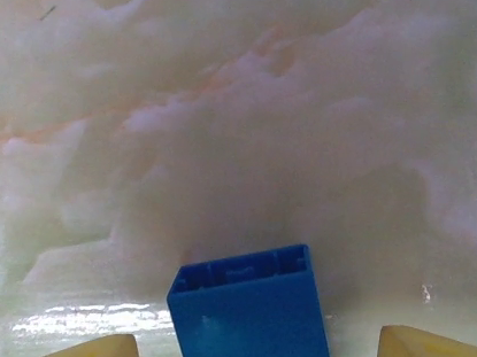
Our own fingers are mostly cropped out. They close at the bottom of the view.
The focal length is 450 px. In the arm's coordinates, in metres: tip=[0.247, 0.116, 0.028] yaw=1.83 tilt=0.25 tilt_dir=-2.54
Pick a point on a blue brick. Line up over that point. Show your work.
Blue brick: pixel (247, 318)
Spot straight below the gripper: (258, 344)
Offset right in the picture ≈ -0.003 m
Offset up in the picture ≈ 0.006 m
Picture right, in the arm's axes = (cos(yaw), sin(yaw)) = (cos(1.83), sin(1.83)) = (-0.256, 0.967)
Picture up, in the arm's axes = (-sin(yaw), cos(yaw)) = (-0.967, -0.256)
Move = offset right * picture right + offset up * picture up = -0.003 * (-0.256, 0.967) + 0.006 * (-0.967, -0.256) = (-0.005, -0.004) m
Goal = tip + move = (0.247, 0.116) + (-0.005, -0.004) = (0.242, 0.112) m
Length of the move = sqrt((-0.005)^2 + (-0.004)^2) = 0.006 m
Already lined up (within 0.02 m)? 0.006 < 0.02, so yes
